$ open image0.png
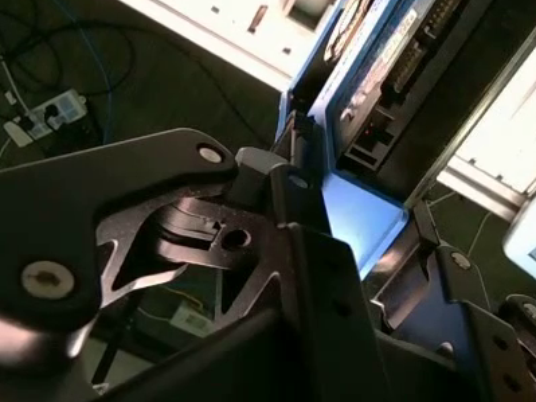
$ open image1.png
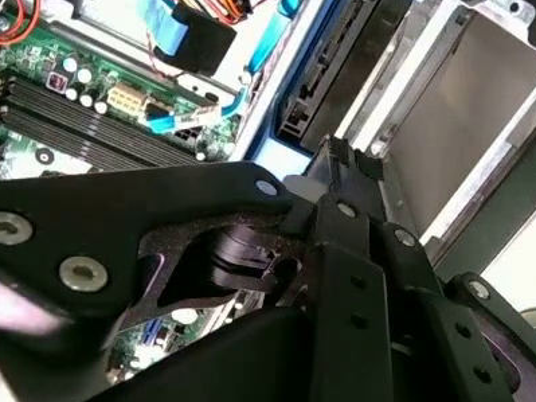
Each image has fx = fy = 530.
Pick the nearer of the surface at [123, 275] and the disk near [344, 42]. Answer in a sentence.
It's the surface at [123, 275].

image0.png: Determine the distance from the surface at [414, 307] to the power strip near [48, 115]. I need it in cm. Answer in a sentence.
That's roughly 151.9cm.

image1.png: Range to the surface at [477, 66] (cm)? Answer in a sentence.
Its depth is about 27.1cm.

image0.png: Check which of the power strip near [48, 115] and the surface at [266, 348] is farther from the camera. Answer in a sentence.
That would be the power strip near [48, 115].

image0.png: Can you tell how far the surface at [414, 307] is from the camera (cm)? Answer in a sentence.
I'd say 11.8cm.

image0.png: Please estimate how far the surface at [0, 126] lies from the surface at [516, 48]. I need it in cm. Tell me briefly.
Straight line: 162.4cm.

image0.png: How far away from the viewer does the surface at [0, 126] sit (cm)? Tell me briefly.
Looks like 152.6cm.

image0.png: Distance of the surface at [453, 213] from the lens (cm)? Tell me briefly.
Depth: 156.7cm.

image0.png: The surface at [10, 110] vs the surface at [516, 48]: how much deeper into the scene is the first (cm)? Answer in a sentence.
It's 138.6cm deeper.

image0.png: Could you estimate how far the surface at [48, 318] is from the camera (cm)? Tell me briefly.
Roughly 6.5cm from the viewpoint.

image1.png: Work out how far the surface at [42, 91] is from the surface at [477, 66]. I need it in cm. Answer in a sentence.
The distance is about 25.7cm.

